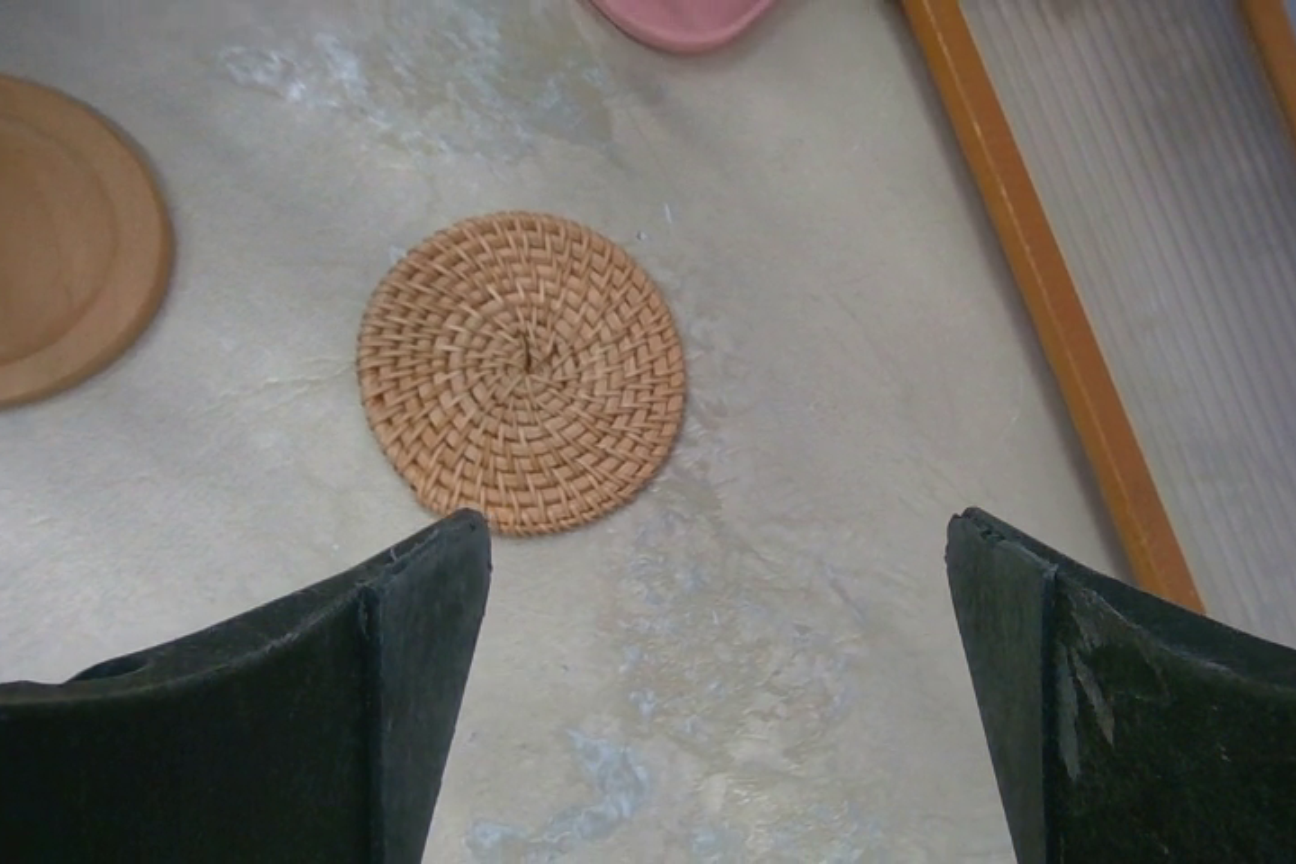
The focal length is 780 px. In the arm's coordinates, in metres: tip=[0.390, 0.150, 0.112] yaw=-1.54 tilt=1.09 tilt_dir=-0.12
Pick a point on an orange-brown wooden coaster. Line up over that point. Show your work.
Orange-brown wooden coaster: pixel (56, 207)
Going straight down, the gripper lands at: (628, 548)
Gap right in the picture: about -0.158 m
Gap up in the picture: about 0.088 m
Picture right, in the arm's axes = (cos(yaw), sin(yaw)) = (cos(-1.54), sin(-1.54)) = (0.031, -1.000)
Picture up, in the arm's axes = (-sin(yaw), cos(yaw)) = (1.000, 0.031)
Move = gap right * picture right + gap up * picture up = -0.158 * (0.031, -1.000) + 0.088 * (1.000, 0.031) = (0.083, 0.161) m
Target = tip + move = (0.390, 0.150) + (0.083, 0.161) = (0.473, 0.311) m
Distance to move = sqrt(0.083^2 + 0.161^2) = 0.181 m
Already lined up (within 0.02 m)? 0.181 >= 0.02, so no
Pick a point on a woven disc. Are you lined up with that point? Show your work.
Woven disc: pixel (517, 351)
Going straight down, the gripper lands at: (628, 548)
Gap right in the picture: about -0.037 m
Gap up in the picture: about 0.058 m
Picture right, in the arm's axes = (cos(yaw), sin(yaw)) = (cos(-1.54), sin(-1.54)) = (0.031, -1.000)
Picture up, in the arm's axes = (-sin(yaw), cos(yaw)) = (1.000, 0.031)
Move = gap right * picture right + gap up * picture up = -0.037 * (0.031, -1.000) + 0.058 * (1.000, 0.031) = (0.057, 0.039) m
Target = tip + move = (0.390, 0.150) + (0.057, 0.039) = (0.447, 0.189) m
Distance to move = sqrt(0.057^2 + 0.039^2) = 0.069 m
Lined up (within 0.02 m)? 0.069 >= 0.02, so no
